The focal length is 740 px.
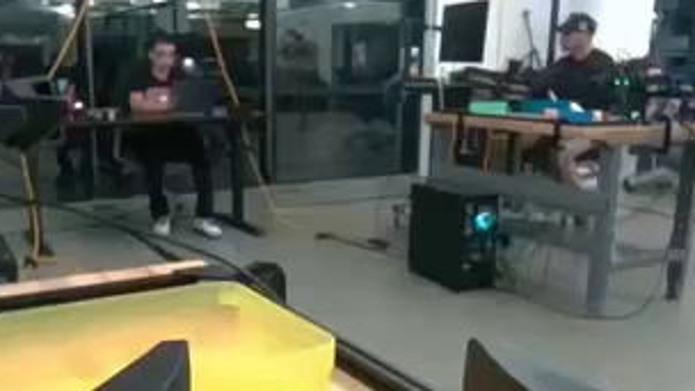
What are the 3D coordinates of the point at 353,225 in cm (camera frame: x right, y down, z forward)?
(2.3, 19.4, 473.5)

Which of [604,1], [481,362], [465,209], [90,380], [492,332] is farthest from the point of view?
[604,1]

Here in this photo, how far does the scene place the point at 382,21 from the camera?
5344 mm

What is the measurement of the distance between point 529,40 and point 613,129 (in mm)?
1654

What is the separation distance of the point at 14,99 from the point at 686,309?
331.5 cm

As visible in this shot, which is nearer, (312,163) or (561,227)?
(561,227)

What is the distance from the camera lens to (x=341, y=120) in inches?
208.22

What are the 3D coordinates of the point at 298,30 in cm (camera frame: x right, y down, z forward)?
(-34.5, -110.0, 506.7)

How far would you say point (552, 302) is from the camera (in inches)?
133.16

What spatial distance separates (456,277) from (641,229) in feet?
2.938

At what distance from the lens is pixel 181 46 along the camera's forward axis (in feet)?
15.216

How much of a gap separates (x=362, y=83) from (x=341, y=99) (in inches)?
7.59

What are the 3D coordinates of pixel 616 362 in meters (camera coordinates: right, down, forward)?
(0.962, 0.606, 2.734)

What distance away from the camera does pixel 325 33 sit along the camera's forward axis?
5.158m

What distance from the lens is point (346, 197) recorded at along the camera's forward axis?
5.345 metres

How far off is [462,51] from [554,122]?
0.694 m

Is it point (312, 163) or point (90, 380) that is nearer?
point (90, 380)

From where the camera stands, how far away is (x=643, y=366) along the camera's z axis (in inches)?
106.15

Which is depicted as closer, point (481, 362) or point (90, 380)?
point (481, 362)

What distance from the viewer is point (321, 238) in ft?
14.694

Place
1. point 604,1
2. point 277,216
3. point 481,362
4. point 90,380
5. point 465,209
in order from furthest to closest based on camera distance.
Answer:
point 277,216 → point 604,1 → point 465,209 → point 90,380 → point 481,362

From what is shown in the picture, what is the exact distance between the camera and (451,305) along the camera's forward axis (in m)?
3.301

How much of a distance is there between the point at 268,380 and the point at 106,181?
4423 millimetres
